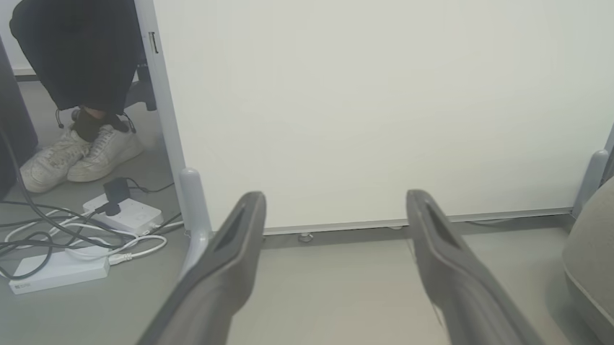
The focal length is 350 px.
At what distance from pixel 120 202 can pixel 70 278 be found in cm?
28.4

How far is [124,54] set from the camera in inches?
47.25

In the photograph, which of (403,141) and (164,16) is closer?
(164,16)

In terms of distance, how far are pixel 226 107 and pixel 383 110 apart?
30.6 centimetres

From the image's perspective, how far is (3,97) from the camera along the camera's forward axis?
1.286 metres

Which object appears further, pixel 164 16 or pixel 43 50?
pixel 43 50

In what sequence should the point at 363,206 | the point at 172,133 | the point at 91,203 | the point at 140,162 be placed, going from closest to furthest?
the point at 172,133 → the point at 363,206 → the point at 91,203 → the point at 140,162

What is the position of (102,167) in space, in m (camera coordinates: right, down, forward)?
(-0.692, -0.018, 1.258)

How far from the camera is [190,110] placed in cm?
68.5

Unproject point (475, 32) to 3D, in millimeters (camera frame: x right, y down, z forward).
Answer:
(317, -264, 632)

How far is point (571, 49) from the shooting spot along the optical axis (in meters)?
0.652

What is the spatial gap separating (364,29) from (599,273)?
1.888 feet

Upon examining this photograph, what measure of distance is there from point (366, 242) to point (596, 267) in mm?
485

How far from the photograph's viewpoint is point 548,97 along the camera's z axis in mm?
699

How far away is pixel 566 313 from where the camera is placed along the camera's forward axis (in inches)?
25.77

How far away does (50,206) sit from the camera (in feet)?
3.630

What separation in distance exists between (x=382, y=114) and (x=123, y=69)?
949mm

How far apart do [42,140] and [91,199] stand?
0.674m

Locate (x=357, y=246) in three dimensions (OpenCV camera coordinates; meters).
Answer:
(0.129, 0.187, 0.877)

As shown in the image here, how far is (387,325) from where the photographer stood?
2.189ft

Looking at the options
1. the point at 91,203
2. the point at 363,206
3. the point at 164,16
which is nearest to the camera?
the point at 164,16

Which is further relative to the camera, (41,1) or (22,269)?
(41,1)

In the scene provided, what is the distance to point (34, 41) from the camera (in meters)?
1.122
